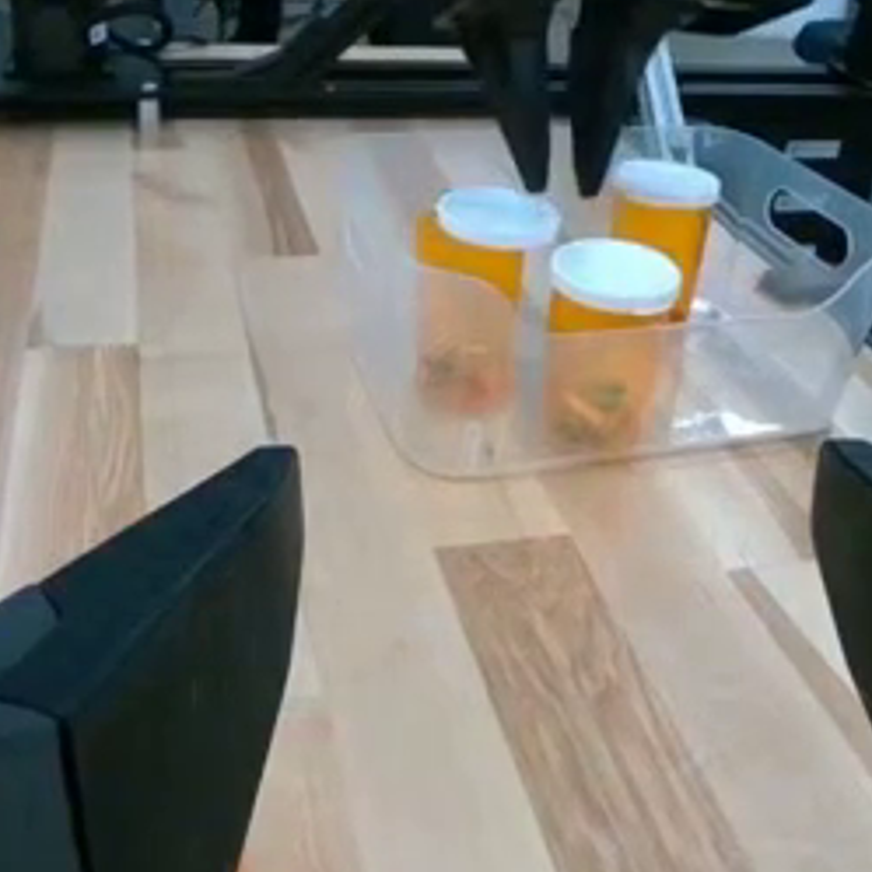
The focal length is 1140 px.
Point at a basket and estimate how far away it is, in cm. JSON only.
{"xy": [803, 250], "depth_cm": 48.4}
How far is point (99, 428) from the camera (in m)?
0.410
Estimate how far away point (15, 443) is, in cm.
39.8
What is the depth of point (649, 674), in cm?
32.5
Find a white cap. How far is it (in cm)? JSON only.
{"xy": [618, 274], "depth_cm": 39.7}
